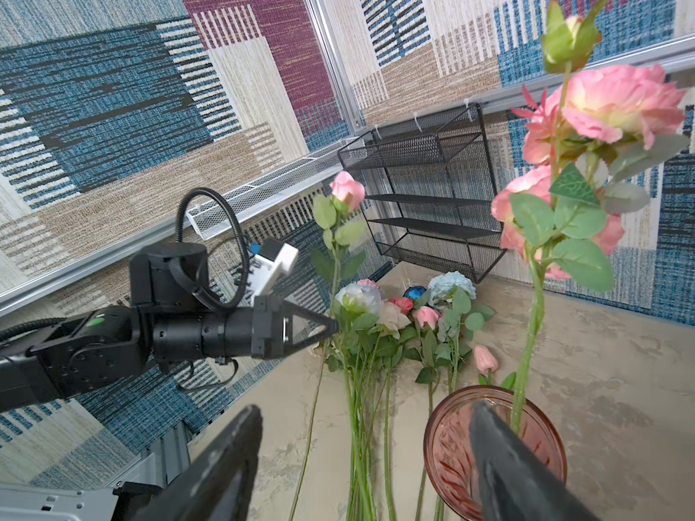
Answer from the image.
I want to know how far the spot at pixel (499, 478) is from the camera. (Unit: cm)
7.6 cm.

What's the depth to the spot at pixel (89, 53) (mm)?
547 mm.

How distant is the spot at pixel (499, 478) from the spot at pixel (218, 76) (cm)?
79.3 cm.

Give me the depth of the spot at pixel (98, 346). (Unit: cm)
30.5 cm.

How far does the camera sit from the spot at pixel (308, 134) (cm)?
79.2 cm.

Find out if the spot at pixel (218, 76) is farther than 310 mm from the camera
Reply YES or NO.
YES.

